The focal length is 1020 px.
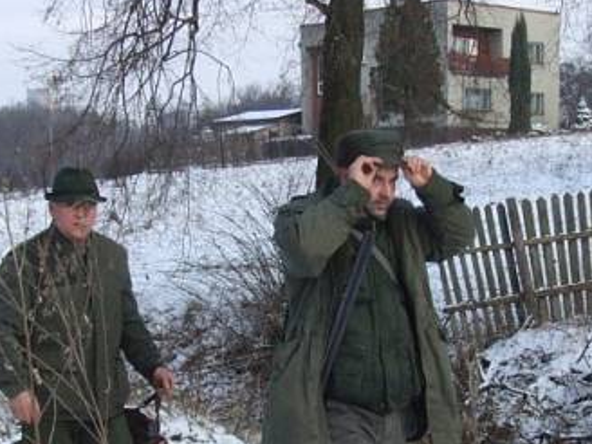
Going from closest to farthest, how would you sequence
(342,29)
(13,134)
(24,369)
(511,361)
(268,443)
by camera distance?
1. (268,443)
2. (24,369)
3. (13,134)
4. (511,361)
5. (342,29)

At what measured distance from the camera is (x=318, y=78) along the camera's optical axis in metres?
12.6

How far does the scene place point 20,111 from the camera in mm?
7830

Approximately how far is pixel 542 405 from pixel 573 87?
61.7 meters

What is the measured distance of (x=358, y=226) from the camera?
3.53 meters

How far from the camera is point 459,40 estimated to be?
49.5 ft

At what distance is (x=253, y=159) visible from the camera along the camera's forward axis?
18.1m

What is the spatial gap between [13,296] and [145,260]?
13.3 metres

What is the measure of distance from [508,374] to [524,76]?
141 ft

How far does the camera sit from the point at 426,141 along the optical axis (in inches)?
1260

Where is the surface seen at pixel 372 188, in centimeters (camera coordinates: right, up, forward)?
(25, 10, 332)

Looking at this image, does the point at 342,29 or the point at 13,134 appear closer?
the point at 13,134

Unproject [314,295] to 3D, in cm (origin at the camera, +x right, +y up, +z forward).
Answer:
(7, -25, 348)

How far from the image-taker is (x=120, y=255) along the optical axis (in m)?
4.61

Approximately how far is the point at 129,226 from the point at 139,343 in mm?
8261

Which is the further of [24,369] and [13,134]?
[13,134]

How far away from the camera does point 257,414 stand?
9.39 meters

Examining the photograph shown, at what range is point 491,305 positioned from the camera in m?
10.9

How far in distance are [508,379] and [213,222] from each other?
8.62m

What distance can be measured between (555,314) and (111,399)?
23.8 feet

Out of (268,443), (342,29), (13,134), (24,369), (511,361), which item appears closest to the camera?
(268,443)

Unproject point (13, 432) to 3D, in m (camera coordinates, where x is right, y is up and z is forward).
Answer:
(-1.88, -1.40, 6.73)
